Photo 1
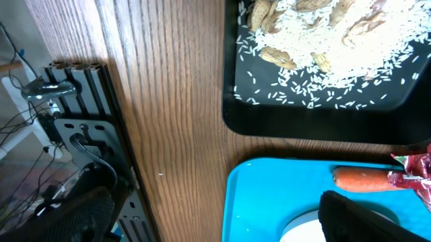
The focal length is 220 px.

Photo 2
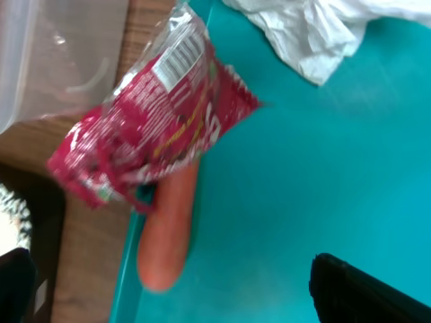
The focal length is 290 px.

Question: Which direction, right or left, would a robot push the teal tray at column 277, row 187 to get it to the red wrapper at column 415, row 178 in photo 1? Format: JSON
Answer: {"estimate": "right"}

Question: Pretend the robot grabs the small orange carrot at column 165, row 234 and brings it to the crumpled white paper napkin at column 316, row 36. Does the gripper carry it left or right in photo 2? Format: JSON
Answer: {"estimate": "right"}

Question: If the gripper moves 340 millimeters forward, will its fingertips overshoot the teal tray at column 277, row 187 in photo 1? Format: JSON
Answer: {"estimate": true}

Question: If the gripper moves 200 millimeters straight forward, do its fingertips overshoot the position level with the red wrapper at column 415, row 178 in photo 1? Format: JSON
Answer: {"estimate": true}

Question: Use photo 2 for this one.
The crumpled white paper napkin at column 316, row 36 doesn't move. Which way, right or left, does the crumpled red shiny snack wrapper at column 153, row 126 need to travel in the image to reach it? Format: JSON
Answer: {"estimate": "right"}

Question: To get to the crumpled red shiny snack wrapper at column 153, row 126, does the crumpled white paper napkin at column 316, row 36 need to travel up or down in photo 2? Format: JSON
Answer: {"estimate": "down"}

